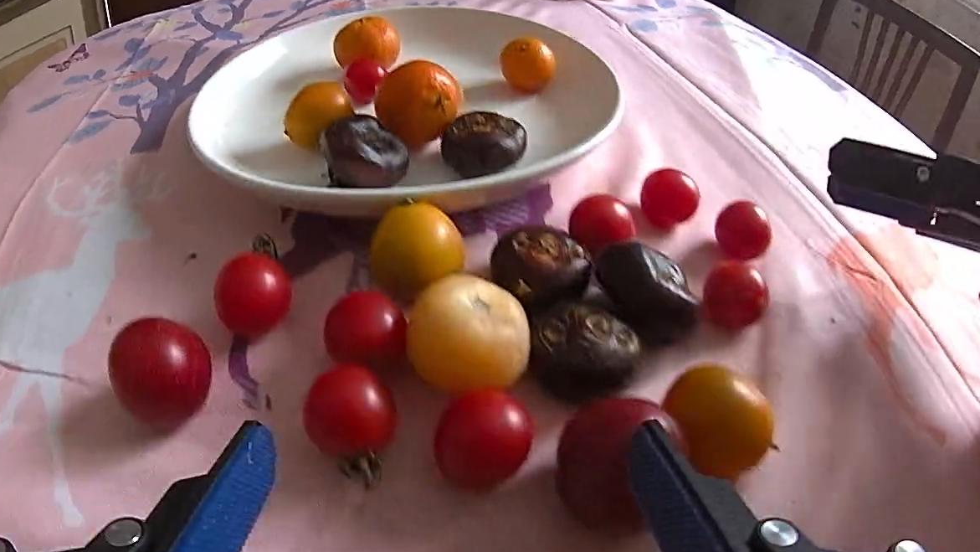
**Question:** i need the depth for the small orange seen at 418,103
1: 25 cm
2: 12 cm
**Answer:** 1

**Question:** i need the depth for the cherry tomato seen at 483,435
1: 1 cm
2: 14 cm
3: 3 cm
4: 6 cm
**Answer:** 2

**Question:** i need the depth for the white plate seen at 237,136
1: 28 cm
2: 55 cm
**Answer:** 1

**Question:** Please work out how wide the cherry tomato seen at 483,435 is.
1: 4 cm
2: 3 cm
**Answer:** 2

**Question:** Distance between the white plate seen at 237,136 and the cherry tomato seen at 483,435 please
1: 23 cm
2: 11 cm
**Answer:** 1

